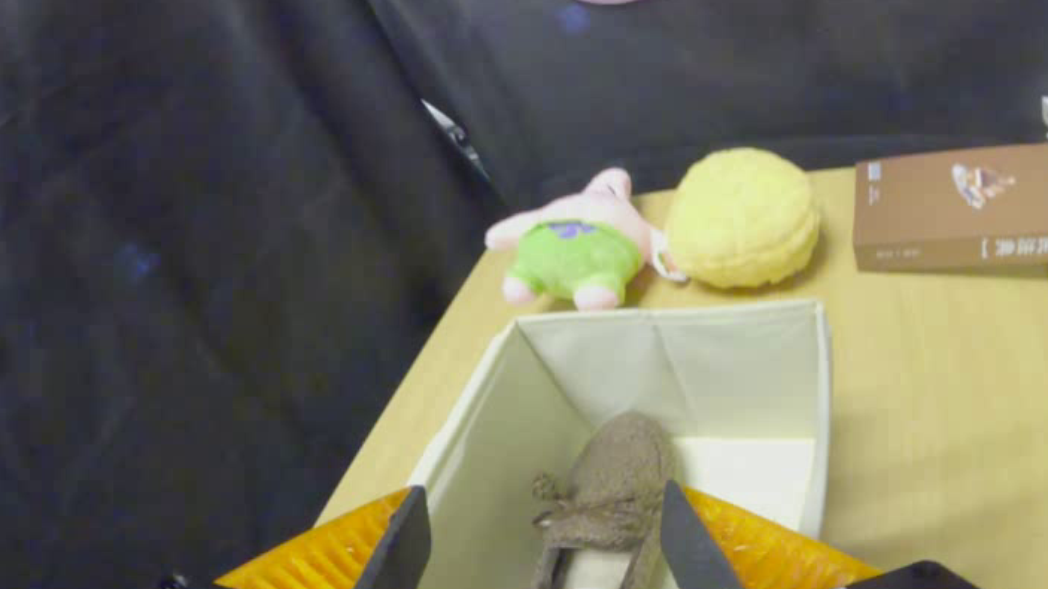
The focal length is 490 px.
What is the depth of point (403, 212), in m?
0.761
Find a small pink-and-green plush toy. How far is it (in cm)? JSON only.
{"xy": [585, 239], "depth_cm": 50.6}
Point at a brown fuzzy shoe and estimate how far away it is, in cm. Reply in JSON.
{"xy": [598, 522], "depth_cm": 28.3}
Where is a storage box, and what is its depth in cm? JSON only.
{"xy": [717, 369], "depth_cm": 28.7}
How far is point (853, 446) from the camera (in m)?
0.309
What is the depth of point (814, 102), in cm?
63.1
